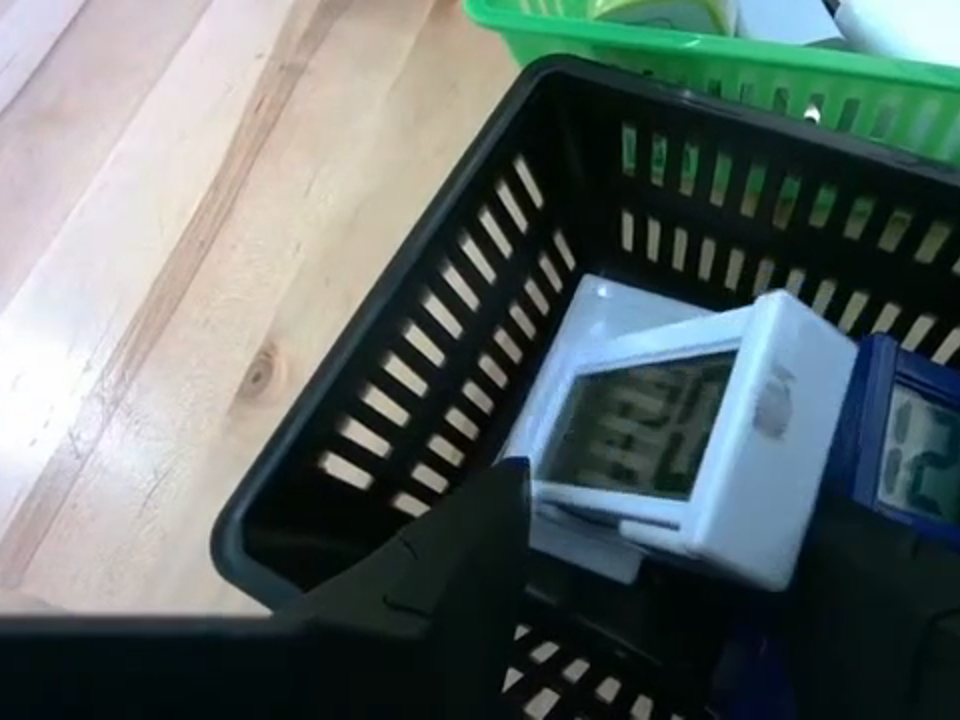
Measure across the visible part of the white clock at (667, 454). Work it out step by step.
Real size ≈ 3.3 cm
Edges: (641, 546), (706, 317)
Size in pixels = sqrt((706 - 641)^2 + (546 - 317)^2) = 238 px
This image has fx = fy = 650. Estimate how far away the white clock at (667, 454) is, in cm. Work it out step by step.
Distance = focal length * real size / size in pixels = 650 * 3.3 / 238 = 9.0 cm
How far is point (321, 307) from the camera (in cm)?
18.0
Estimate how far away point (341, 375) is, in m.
0.112
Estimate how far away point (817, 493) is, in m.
0.083
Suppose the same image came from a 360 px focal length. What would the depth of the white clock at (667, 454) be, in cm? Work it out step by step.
Distance = focal length * real size / size in pixels = 360 * 3.3 / 238 = 5.0 cm
